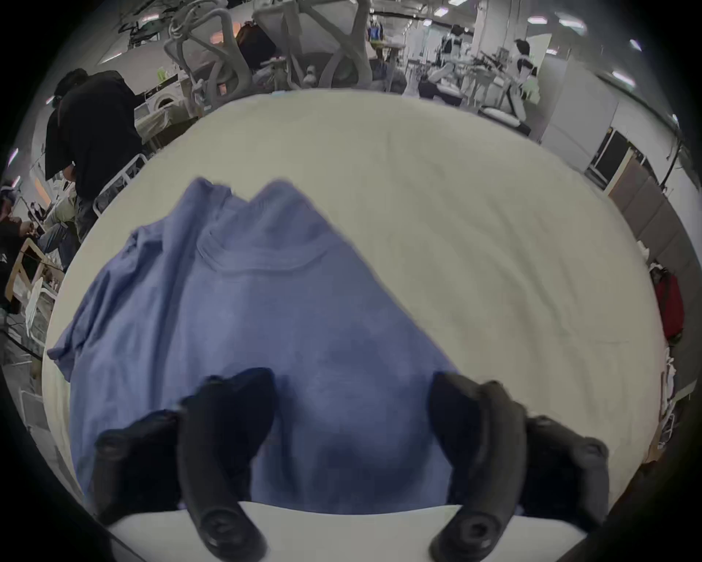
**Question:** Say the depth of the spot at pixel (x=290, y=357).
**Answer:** roughly 107 millimetres

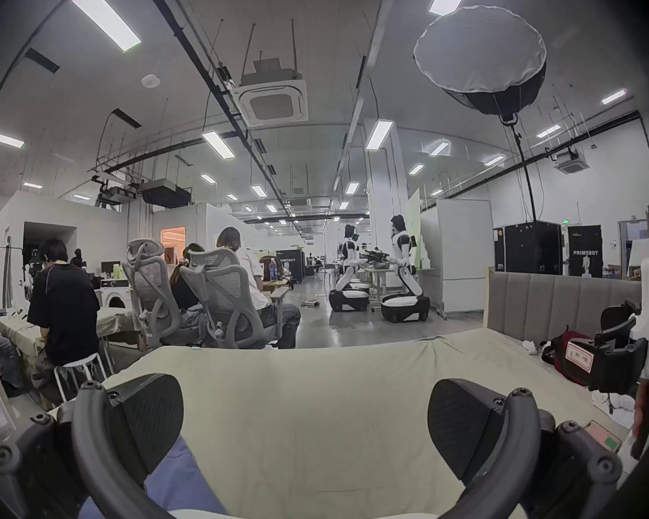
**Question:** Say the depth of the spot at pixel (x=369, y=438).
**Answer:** roughly 440 millimetres

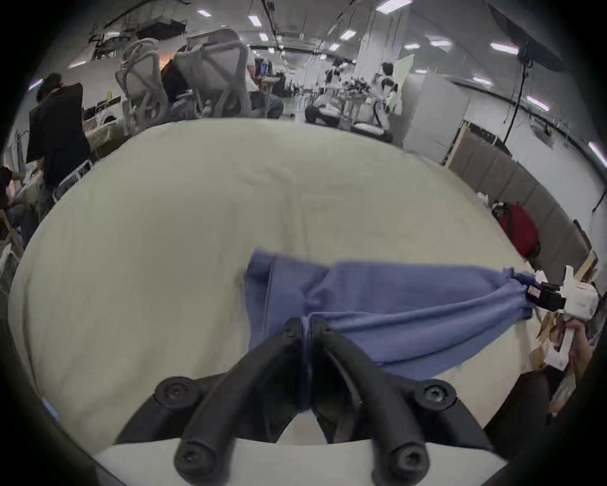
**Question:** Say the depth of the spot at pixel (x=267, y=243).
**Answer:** roughly 216 millimetres

